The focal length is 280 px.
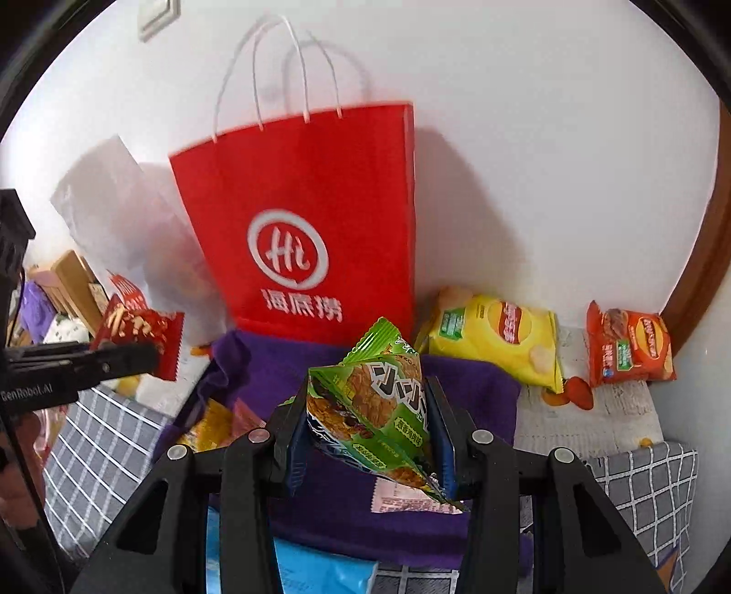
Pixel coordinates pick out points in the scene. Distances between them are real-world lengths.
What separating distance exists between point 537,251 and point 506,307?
82 millimetres

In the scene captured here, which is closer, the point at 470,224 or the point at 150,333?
the point at 150,333

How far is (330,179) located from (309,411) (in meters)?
0.163

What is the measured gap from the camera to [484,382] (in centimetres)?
27.0

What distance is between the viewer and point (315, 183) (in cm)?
19.2

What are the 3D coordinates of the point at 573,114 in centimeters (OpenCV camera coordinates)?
(20.6, -20.2, 17.7)

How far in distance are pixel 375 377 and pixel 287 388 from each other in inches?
9.83

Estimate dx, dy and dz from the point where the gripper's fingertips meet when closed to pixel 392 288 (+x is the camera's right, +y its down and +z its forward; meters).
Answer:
(0.017, -0.057, 0.116)

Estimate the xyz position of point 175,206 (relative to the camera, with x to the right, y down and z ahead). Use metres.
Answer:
(-0.262, -0.140, 0.290)

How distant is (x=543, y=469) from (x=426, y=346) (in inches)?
9.70

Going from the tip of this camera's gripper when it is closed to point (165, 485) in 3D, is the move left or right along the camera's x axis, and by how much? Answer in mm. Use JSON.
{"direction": "left", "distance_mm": 55}

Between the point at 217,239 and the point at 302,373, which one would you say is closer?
the point at 217,239

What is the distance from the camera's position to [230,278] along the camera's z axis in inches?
11.48

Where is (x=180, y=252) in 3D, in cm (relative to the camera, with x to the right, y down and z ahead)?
(-24.4, -7.6, 29.5)

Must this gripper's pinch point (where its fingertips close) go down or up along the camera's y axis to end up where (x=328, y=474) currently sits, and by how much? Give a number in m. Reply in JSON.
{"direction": "down", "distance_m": 0.115}

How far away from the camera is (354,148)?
165 millimetres

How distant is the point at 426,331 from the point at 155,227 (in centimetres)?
35.6

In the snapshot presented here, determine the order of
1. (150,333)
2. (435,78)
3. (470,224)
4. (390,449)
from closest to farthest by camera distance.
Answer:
(390,449) → (150,333) → (435,78) → (470,224)

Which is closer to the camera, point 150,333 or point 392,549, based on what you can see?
point 150,333

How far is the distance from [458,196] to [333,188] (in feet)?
0.512

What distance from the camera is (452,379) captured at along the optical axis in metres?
0.284

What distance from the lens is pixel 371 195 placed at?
188 millimetres

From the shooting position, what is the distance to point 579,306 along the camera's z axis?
33.3 centimetres

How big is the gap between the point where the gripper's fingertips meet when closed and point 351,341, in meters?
0.178

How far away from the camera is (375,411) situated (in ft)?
0.262

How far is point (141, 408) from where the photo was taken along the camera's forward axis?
264mm

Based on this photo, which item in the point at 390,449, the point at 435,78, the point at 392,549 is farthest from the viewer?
the point at 435,78
